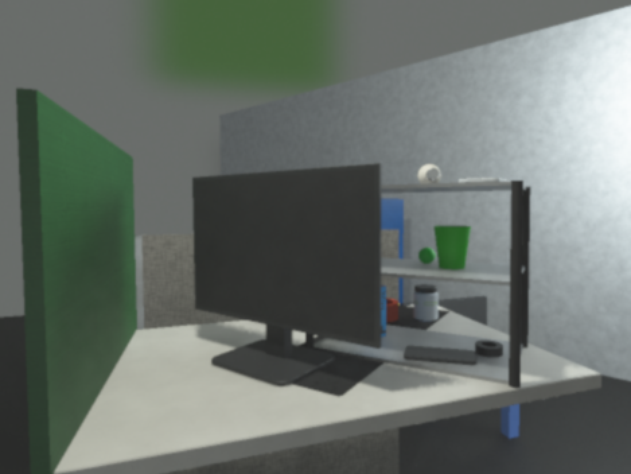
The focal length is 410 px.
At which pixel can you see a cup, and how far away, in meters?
(452,245), 0.855 meters

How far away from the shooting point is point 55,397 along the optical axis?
545mm

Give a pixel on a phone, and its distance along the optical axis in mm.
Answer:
(440, 354), 841 mm

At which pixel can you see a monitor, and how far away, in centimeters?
(291,263), 82.5 centimeters

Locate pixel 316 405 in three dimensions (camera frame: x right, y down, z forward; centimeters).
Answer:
(0.3, 27.6, 67.7)

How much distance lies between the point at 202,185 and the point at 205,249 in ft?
0.50

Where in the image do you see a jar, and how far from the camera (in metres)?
[425,303], 1.136 metres

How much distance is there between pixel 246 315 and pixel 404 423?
1.349 feet

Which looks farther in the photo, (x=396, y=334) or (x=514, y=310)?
(x=396, y=334)

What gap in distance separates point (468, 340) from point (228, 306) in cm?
56.8

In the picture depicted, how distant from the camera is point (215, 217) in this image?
0.96 metres

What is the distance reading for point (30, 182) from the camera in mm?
500

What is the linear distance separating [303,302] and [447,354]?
1.053 feet

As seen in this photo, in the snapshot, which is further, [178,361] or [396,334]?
[396,334]

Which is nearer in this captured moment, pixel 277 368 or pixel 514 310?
pixel 514 310

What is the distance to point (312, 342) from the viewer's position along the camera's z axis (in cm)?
93.8

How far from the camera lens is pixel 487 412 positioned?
90.88 inches

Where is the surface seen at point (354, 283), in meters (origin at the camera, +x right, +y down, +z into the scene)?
(0.070, 0.084, 0.732)

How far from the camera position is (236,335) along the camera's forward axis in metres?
1.07

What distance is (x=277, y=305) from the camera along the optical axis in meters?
0.85

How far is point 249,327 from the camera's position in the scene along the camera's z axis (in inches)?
44.65
